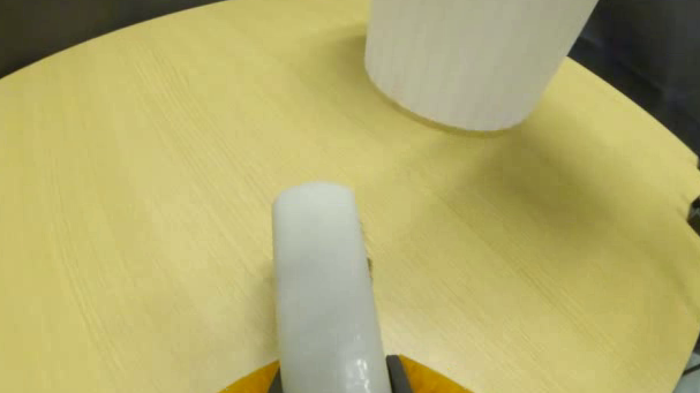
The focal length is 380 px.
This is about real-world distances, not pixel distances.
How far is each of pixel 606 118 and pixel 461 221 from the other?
0.38 m

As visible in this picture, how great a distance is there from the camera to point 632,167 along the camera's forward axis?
1.283 ft

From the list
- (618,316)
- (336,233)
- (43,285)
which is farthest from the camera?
(618,316)

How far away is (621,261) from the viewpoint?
288 mm

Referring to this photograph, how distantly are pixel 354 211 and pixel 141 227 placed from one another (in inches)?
7.15

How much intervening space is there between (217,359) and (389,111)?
30.4cm

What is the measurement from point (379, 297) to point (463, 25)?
253 millimetres

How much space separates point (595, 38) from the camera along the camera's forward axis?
729 mm

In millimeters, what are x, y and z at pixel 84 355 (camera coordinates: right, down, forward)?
(-176, 121, 177)

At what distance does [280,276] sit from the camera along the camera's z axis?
143mm

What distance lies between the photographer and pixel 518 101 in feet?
1.10

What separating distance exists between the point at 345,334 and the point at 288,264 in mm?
39

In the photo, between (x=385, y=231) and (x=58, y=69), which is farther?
(x=58, y=69)

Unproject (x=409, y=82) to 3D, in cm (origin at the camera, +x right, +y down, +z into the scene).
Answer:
(6.0, -12.9, 34.9)

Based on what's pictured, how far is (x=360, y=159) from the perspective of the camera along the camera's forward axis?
0.32 metres

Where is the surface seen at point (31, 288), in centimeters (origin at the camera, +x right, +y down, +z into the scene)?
(-24.3, 8.0, 19.6)

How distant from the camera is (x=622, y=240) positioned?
0.30 m

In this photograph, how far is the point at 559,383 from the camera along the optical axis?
0.21 m

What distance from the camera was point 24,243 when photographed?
0.711ft

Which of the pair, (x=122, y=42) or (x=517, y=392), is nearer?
(x=517, y=392)

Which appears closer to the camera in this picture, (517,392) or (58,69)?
(517,392)

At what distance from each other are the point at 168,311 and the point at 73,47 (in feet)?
1.66

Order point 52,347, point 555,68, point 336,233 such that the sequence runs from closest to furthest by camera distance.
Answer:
point 336,233
point 52,347
point 555,68
